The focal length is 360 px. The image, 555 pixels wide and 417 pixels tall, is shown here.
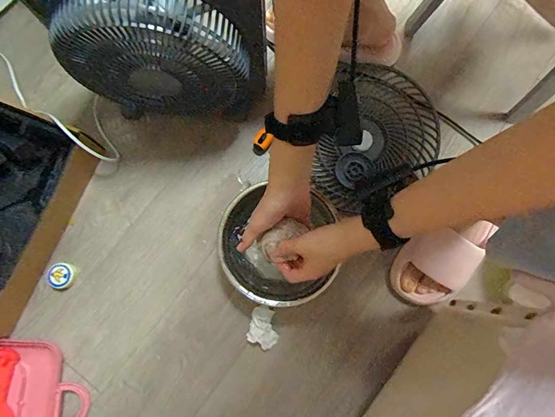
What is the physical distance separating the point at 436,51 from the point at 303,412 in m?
0.703

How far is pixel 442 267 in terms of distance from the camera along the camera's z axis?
60.5 cm

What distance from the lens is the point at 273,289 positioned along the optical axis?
1.800ft

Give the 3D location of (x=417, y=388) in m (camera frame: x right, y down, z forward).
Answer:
(0.176, 0.226, 0.448)

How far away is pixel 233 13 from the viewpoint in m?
0.445

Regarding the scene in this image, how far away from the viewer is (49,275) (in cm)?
60.7

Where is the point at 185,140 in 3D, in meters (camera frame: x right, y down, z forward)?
(-0.170, -0.125, 0.657)

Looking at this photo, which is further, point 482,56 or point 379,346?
point 482,56

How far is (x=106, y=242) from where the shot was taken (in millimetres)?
630

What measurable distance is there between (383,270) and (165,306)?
0.381 m

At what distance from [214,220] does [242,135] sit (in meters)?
0.166

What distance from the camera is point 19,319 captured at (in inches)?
23.83

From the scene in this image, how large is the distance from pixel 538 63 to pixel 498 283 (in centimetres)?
43.0

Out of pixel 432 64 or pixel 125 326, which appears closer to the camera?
pixel 125 326

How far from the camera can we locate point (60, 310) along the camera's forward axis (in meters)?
0.611

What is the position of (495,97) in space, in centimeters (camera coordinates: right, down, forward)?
(40.7, -20.7, 66.5)

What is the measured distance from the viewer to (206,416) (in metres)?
0.577

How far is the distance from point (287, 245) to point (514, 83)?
1.813 feet

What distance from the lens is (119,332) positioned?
23.66 inches

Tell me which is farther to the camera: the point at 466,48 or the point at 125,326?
the point at 466,48

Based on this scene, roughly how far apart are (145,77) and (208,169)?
19.5cm
